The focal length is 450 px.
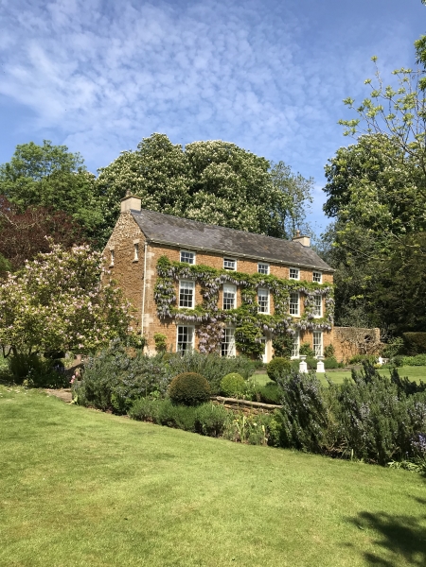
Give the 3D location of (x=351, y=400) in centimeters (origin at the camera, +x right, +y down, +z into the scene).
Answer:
(248, 209, 803)

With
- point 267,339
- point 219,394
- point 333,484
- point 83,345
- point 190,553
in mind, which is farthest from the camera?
point 267,339

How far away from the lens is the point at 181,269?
25000mm

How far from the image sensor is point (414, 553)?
175 inches

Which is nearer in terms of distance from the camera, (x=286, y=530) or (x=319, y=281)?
(x=286, y=530)

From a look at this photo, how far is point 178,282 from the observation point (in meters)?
25.2

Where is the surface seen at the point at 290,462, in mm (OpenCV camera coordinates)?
(1325, 3082, 7730)

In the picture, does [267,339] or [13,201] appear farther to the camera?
[13,201]

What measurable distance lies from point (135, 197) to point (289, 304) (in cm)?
1227

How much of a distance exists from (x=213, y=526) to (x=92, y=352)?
13.7 metres

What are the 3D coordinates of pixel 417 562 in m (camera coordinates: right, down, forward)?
(1.94, 2.65, 4.26)

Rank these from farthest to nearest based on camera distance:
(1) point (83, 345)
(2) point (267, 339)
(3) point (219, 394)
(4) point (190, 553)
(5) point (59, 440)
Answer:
(2) point (267, 339) > (1) point (83, 345) > (3) point (219, 394) > (5) point (59, 440) > (4) point (190, 553)

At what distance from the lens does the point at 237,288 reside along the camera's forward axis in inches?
1098

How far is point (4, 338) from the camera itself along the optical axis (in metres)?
16.8

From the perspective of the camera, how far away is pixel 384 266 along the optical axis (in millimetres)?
10875

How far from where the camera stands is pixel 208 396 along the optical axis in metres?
11.4

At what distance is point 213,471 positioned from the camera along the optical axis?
22.9 feet

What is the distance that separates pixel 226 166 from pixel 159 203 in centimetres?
665

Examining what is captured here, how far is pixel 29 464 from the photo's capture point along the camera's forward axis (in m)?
7.00

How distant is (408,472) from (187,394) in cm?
540

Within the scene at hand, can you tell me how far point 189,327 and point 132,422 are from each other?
14.4 metres

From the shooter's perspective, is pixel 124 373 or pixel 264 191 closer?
pixel 124 373

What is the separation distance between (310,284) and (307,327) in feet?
9.73
